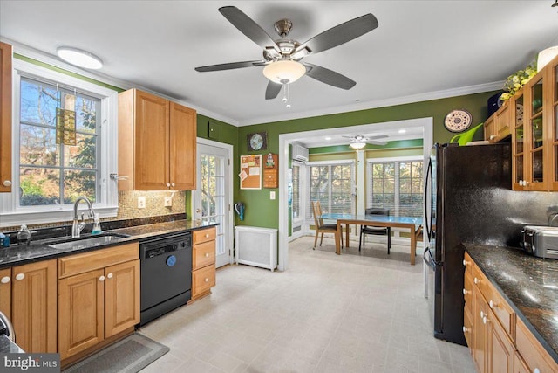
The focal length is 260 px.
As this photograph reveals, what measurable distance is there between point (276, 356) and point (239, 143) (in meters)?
3.34

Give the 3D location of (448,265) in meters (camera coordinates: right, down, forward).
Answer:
(1.45, 0.68, 2.19)

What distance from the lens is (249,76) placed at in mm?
2650

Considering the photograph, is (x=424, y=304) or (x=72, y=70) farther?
(x=424, y=304)

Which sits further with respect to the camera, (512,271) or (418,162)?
(418,162)

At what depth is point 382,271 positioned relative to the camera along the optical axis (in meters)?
4.02

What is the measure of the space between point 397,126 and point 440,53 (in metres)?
1.18

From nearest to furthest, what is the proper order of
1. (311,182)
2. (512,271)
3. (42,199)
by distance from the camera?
(512,271), (42,199), (311,182)

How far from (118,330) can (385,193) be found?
18.3 feet

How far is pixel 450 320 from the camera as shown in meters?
2.18

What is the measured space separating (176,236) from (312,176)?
4.74 meters

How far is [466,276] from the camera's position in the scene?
2.02 meters

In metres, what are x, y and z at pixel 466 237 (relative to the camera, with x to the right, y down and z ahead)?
(1.56, 0.42, 2.14)

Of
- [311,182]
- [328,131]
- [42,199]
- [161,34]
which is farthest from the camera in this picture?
[311,182]

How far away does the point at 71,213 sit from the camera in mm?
2367

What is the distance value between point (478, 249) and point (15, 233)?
11.8 ft

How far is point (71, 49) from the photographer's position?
2102 mm

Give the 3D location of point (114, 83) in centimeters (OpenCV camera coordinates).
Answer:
(-175, -110, 274)

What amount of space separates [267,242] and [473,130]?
2.98 metres

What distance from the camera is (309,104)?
3551 millimetres

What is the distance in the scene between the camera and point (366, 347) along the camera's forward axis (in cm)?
213

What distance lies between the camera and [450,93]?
9.86ft

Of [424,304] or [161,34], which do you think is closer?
[161,34]
